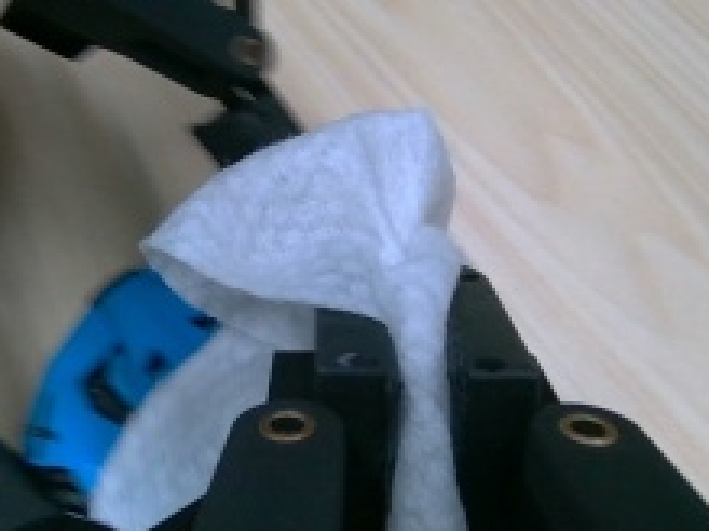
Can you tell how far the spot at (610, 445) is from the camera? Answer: 6.7 cm.
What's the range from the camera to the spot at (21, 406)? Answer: 13.9 cm.
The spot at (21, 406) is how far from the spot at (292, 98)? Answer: 10.2 cm.
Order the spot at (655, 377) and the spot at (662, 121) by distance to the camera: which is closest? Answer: The spot at (655, 377).
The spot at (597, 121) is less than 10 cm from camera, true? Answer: No.
